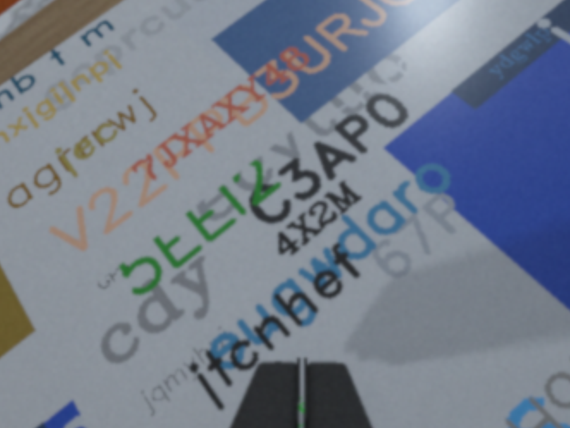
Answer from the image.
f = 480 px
How far is the point at (x=177, y=301) from me, looking through this camera? Estimated at 12.1 cm.
What's the distance between the point at (x=387, y=21) and the point at (x=376, y=145)? Best guess: 4.4 cm.
How far off is the point at (x=387, y=21) from whoever took this picture? Close to 14.7 cm.
Is the point at (x=376, y=145) out past 24 cm from the camera? Nope.
Can you tell how far the point at (x=443, y=177) is from the camera? About 12.0 cm from the camera.
distance camera the point at (x=335, y=83) That's 14.1 cm.
distance camera the point at (x=158, y=79) About 15.6 cm from the camera.
